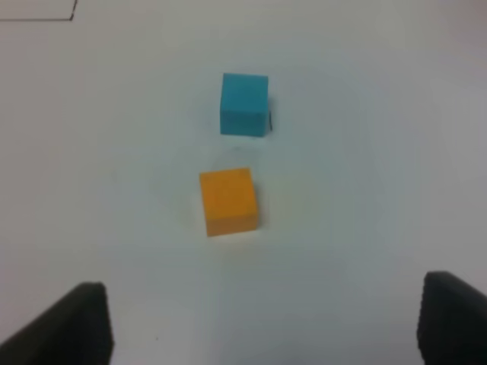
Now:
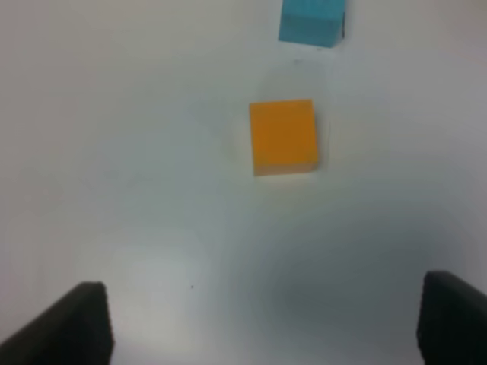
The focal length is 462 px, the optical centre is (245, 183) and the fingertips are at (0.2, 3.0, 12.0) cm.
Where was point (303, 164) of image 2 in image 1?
[247, 217]
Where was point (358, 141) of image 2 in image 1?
[292, 204]
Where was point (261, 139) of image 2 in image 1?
[210, 198]
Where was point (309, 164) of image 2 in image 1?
[253, 220]
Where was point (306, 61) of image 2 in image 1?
[243, 148]
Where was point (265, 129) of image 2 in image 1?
[213, 191]
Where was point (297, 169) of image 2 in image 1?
[243, 224]
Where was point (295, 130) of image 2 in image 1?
[238, 190]
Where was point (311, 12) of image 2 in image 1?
[243, 107]
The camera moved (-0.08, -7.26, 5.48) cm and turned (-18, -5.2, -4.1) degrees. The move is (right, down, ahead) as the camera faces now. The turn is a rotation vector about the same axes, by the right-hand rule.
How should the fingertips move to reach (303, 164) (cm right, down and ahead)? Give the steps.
In image 1: (247, 217)
Lens distortion: small
Corrected for the turn = (247, 217) rotated by (18, 5.2, 4.1) degrees = (293, 71)
Disparity in y = 71 - 164 = -93 px
Pixels from centre = 71 - 183 = -112 px
Depth = (focal length * move down - pixels from centre * move ahead) / disparity = (462 * (-7.26) - (-112) * 5.48) / (-93) = (-3354.12 - (-613.76)) / (-93) = -2740.36 / (-93) = 29.5 cm
Right of the camera = (x - centre x) * depth / focal length = (303 - 245) * 29.5 / 462 = 3.7 cm
Down from the camera = (y - centre y) * depth / focal length = (164 - 183) * 29.5 / 462 = -1.2 cm
Offset = (right, down, depth) - fingertips = (3.7, -1.2, 29.5) - (0.2, 3.0, 12.0) = (3.5, -4.2, 17.5) cm
Is that point where the fingertips would close? no
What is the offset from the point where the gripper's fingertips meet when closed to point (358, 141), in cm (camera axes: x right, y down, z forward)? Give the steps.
In image 1: (292, 204)
Lens distortion: small
Corrected for the turn = (292, 204) rotated by (18, 5.2, 4.1) degrees = (341, 60)
Disparity in y = 60 - 141 = -81 px
Pixels from centre = 60 - 183 = -123 px
Depth = (focal length * move down - pixels from centre * move ahead) / disparity = (462 * (-7.26) - (-123) * 5.48) / (-81) = (-3354.12 - (-674.04)) / (-81) = -2680.08 / (-81) = 33.1 cm
Right of the camera = (x - centre x) * depth / focal length = (358 - 245) * 33.1 / 462 = 8.1 cm
Down from the camera = (y - centre y) * depth / focal length = (141 - 183) * 33.1 / 462 = -3.0 cm
Offset = (right, down, depth) - fingertips = (8.1, -3.0, 33.1) - (0.2, 3.0, 12.0) = (7.9, -6.0, 21.1) cm
Is that point where the fingertips would close? no
